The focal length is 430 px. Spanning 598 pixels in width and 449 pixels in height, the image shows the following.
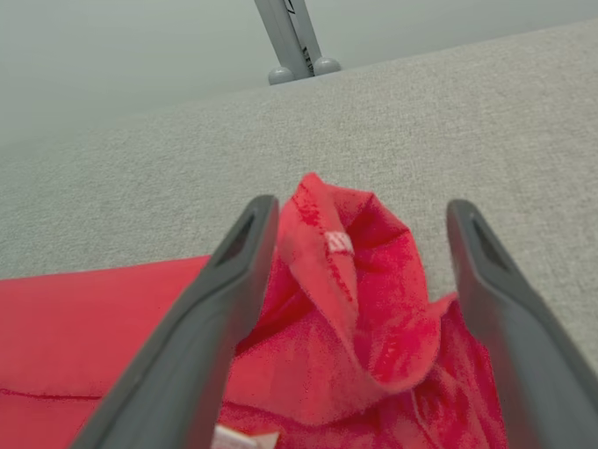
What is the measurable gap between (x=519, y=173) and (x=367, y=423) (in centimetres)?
13.0

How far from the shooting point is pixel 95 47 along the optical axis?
0.640 metres

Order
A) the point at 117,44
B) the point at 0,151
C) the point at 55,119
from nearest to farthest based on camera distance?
the point at 0,151 → the point at 117,44 → the point at 55,119

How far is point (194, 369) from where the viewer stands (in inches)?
2.74

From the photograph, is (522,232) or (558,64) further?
(558,64)

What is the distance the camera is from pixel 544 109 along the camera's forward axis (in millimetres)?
210

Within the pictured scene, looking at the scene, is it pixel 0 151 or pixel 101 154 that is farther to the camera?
pixel 0 151

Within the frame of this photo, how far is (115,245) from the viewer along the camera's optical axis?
0.243m

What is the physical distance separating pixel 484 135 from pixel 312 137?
4.03 inches

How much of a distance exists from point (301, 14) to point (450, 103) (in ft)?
1.282

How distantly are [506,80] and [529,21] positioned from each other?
1.190ft

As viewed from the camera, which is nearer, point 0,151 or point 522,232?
point 522,232

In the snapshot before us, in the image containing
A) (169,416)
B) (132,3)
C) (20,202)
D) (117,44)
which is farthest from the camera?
(117,44)

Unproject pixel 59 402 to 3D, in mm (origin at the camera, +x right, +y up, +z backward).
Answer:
(-85, -64, -171)

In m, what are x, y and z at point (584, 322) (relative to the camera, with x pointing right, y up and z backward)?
(0.097, -0.034, -0.134)

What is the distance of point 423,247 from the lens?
17.4 cm

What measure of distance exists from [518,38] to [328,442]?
30.2 centimetres

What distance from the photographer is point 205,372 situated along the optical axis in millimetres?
71

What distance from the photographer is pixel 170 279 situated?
197mm

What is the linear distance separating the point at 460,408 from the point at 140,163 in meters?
0.255

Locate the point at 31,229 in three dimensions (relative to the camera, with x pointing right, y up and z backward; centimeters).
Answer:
(-16.0, -0.2, -28.3)

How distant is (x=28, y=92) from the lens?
0.720 meters

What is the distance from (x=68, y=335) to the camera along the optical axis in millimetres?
182
